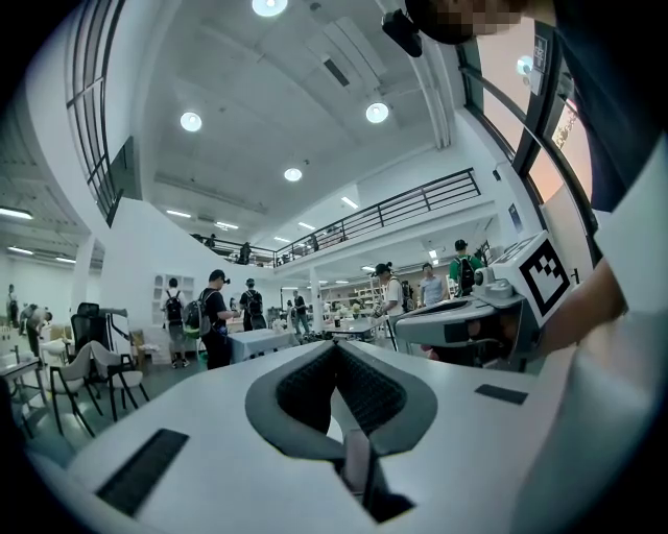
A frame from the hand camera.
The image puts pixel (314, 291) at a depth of 5.96 meters.
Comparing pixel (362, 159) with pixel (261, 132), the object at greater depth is pixel (362, 159).
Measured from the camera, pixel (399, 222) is 4.27 meters away.
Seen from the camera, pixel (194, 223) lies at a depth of 7.52 meters.
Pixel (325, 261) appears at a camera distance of 5.95 meters.
